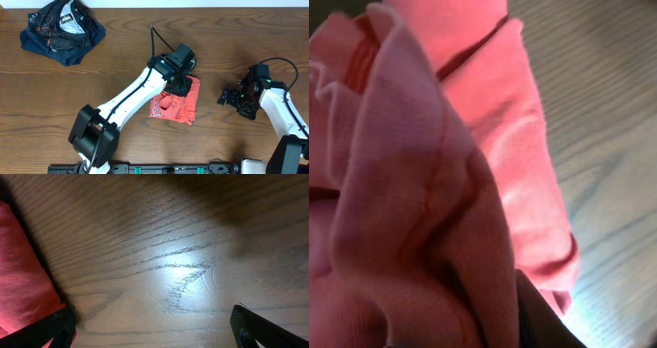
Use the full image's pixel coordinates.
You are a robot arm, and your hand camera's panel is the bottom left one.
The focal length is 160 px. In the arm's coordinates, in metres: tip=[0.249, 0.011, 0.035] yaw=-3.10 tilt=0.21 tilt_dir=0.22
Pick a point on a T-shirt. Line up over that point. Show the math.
T-shirt: at (21, 280)
Going straight down, the gripper lands at: (165, 274)
Error right in the picture ≈ -0.135 m
Error up in the picture ≈ -0.011 m
Picture right, in the arm's axes = (cos(yaw), sin(yaw)) = (cos(-3.10), sin(-3.10)) = (-0.999, -0.042)
Picture up, in the arm's axes = (-sin(yaw), cos(yaw)) = (0.042, -0.999)
Move = error right * picture right + error up * picture up = -0.135 * (-0.999, -0.042) + (-0.011) * (0.042, -0.999) = (0.134, 0.017) m
Target = tip + move = (0.249, 0.011) + (0.134, 0.017) = (0.383, 0.028) m
Distance to move = sqrt(0.134^2 + 0.017^2) = 0.135 m
Already lined up (within 0.02 m)? 0.135 >= 0.02, so no
